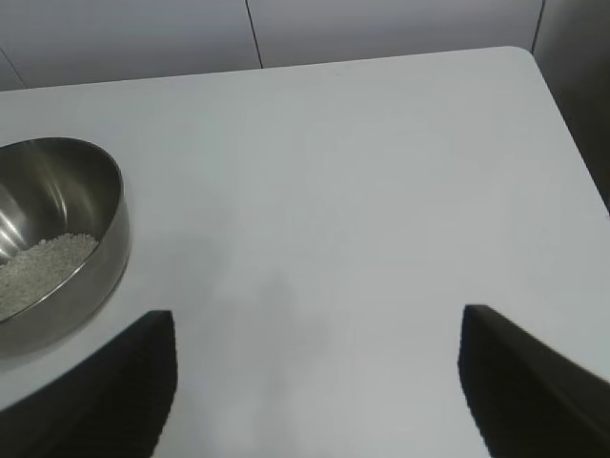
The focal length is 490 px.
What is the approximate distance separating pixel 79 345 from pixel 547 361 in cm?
38.3

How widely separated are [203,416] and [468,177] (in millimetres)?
320

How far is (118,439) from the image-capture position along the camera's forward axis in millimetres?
90

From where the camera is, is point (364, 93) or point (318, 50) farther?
point (318, 50)

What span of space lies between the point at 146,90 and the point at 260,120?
0.190 meters

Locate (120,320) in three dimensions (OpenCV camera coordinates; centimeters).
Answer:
(-15.4, 8.3, 40.4)

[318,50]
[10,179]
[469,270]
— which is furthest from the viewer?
[318,50]

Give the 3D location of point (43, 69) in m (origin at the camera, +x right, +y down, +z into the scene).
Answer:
(-0.396, -0.224, 0.739)

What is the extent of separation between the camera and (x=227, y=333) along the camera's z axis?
0.383 m

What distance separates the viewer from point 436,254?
1.367 ft

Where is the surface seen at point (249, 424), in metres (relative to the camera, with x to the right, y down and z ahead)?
(-0.040, 0.139, 0.332)

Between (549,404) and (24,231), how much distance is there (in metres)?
0.507

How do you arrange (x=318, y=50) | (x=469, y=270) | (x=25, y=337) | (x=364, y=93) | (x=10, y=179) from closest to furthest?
(x=25, y=337) → (x=469, y=270) → (x=10, y=179) → (x=364, y=93) → (x=318, y=50)

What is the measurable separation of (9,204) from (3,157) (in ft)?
0.146

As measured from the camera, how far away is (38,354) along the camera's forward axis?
0.390 metres

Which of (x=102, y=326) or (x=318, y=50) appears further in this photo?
(x=318, y=50)

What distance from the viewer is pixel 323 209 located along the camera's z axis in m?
0.469

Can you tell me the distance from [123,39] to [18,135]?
195mm

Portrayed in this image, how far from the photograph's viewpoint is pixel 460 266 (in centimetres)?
40.5

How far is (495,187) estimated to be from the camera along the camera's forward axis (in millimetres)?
465

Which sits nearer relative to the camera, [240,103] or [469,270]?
[469,270]

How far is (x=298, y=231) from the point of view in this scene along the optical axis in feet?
1.485

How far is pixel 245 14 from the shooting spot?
25.84 inches
